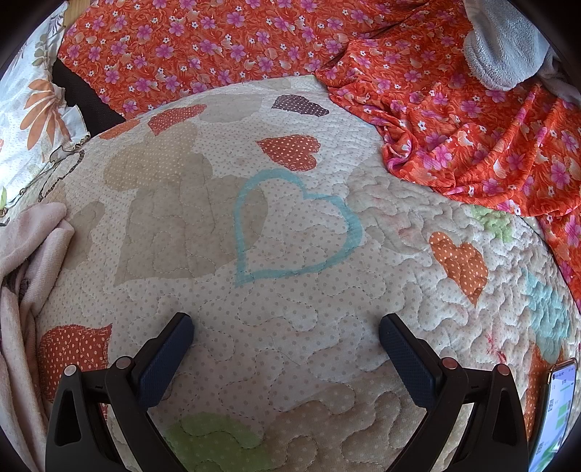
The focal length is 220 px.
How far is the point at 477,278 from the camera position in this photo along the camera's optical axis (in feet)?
0.378

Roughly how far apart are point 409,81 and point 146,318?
0.431m

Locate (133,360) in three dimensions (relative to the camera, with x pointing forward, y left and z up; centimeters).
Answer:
(6.1, 5.7, -4.1)

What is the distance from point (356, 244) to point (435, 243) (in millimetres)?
63

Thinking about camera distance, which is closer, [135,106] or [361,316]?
[361,316]

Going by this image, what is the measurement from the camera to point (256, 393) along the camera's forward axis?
3.36 inches

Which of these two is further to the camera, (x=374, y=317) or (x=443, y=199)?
(x=443, y=199)

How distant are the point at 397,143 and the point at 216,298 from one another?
0.212 m

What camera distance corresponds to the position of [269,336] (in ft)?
0.336

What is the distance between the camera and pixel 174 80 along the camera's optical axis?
280 mm

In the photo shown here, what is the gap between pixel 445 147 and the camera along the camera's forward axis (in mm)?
176

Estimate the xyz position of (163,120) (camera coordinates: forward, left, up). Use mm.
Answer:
(224, 161, 169)

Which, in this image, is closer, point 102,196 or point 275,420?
point 275,420

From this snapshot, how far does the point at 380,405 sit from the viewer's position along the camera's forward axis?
0.079 meters

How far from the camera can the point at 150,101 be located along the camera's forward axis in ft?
0.968

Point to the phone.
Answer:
[555, 410]

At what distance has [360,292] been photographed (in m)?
0.116

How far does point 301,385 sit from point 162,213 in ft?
0.467
